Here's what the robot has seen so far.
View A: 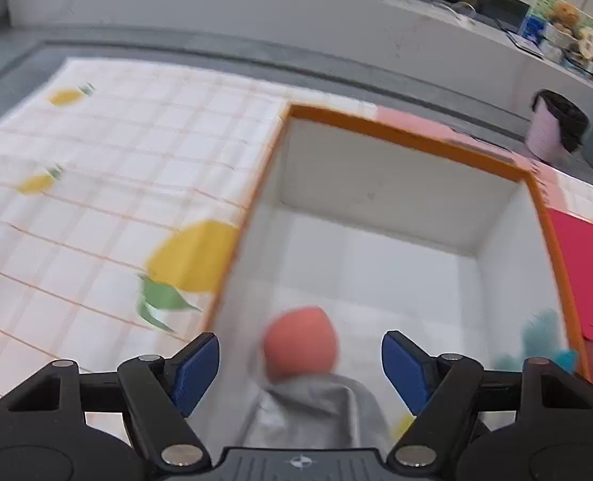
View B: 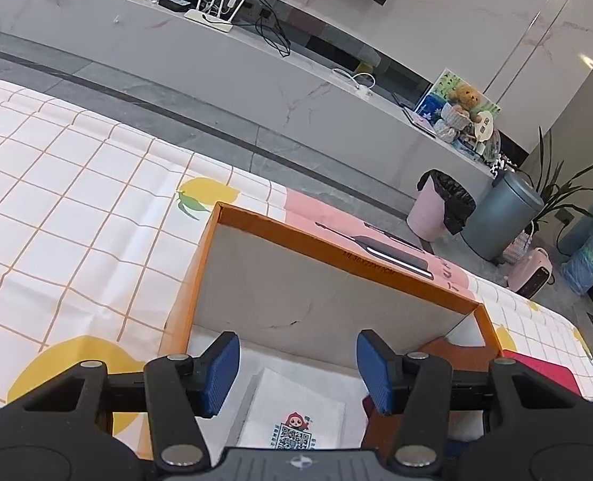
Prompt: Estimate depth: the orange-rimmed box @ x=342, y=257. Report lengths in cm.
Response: 24.4cm.

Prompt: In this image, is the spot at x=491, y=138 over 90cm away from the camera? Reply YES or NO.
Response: YES.

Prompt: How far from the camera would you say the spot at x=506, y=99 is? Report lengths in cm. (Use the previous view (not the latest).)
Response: 149.3cm.

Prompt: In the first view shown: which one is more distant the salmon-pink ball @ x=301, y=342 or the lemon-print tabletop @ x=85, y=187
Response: The lemon-print tabletop.

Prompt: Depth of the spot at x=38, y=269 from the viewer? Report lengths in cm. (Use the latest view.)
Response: 24.4cm.

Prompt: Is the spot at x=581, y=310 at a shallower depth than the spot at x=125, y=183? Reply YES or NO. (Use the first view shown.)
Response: YES.

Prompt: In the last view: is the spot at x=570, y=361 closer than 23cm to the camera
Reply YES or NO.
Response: NO.

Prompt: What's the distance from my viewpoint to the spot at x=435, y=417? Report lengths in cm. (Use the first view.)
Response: 7.0cm.

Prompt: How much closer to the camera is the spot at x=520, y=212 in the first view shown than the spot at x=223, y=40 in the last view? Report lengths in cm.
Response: 105.9cm.

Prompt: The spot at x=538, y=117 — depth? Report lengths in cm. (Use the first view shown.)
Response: 126.1cm.

